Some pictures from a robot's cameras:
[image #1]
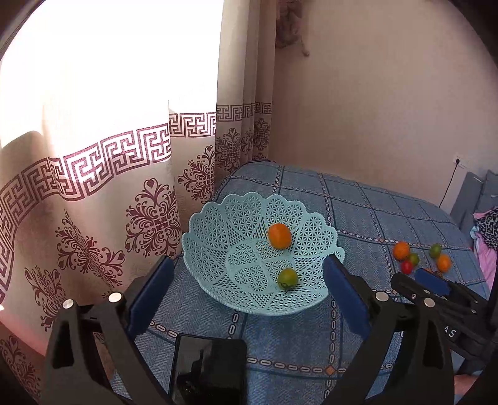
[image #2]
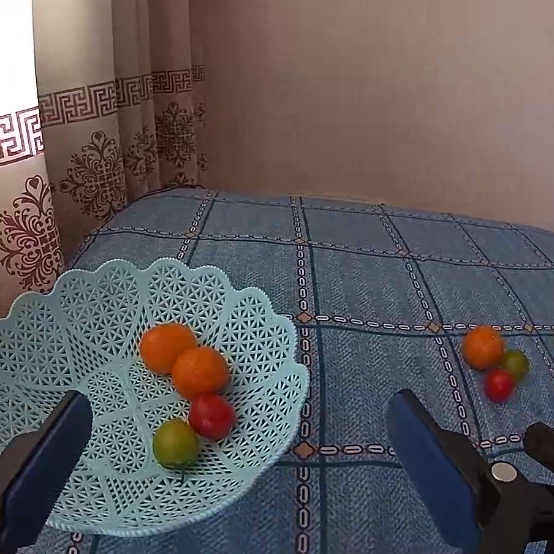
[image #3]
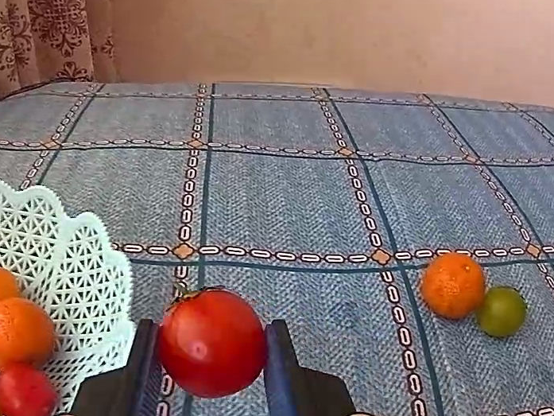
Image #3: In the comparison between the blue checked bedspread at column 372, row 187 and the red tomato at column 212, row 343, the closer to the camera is the red tomato.
